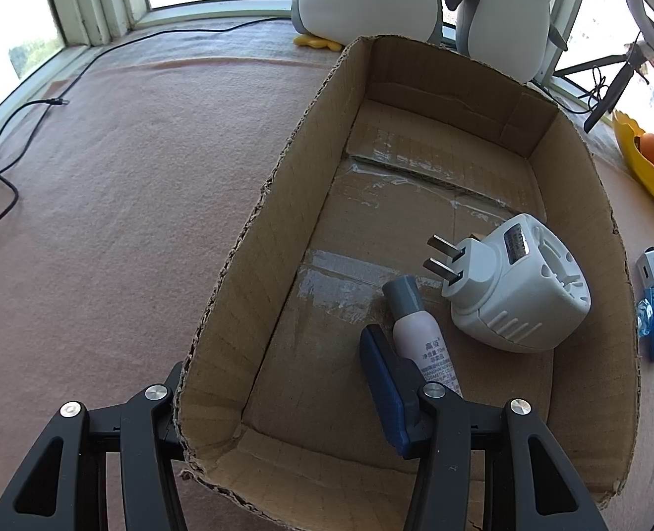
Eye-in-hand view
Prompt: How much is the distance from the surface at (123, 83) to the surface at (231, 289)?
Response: 12.2 inches.

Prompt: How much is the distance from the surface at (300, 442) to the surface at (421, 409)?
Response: 2.3 inches.

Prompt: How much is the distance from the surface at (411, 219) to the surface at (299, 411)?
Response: 4.5 inches.

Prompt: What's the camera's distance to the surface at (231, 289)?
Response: 3.2 inches.

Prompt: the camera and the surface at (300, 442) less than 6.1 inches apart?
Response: Yep.

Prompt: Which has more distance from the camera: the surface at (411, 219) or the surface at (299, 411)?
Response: The surface at (411, 219).

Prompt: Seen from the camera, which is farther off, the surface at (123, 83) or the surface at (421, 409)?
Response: The surface at (123, 83).

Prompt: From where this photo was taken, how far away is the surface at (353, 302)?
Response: 5.5 inches.

